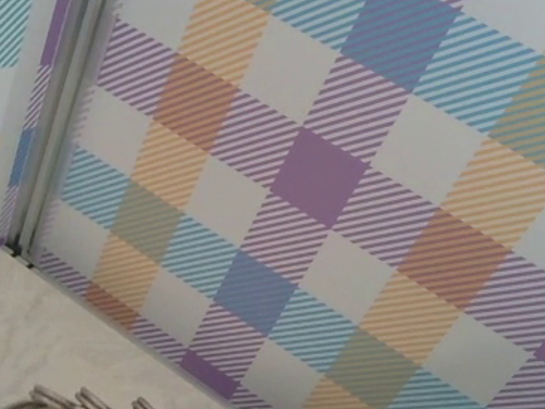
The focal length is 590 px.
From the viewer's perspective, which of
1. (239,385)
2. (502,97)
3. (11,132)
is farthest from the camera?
(239,385)

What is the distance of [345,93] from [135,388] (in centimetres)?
41.9

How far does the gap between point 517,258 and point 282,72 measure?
326mm

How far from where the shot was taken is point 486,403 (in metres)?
0.680

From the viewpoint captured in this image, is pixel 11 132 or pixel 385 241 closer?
pixel 385 241

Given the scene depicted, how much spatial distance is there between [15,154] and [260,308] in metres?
0.377

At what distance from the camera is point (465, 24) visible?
600mm

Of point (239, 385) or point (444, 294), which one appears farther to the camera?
point (239, 385)

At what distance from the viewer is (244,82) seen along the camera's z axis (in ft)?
2.275

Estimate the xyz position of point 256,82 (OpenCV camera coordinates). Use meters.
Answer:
(-0.020, -0.138, 0.688)

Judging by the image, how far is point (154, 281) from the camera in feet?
2.641

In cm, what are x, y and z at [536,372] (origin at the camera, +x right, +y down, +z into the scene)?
(29.7, 18.9, 65.2)

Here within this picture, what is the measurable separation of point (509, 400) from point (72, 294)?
2.008 ft

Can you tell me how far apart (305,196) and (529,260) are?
25.4 cm

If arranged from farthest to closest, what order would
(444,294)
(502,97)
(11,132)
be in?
(11,132) → (444,294) → (502,97)

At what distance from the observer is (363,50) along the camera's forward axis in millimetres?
639

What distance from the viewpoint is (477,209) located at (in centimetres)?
63.6

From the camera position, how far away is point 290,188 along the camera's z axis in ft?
2.310

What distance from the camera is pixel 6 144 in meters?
0.734

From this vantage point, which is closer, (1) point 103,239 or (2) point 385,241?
(2) point 385,241

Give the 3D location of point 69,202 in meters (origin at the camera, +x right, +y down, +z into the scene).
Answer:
(-0.288, -0.003, 0.824)

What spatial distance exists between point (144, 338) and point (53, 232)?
0.673 ft

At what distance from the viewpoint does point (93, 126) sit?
0.779 m
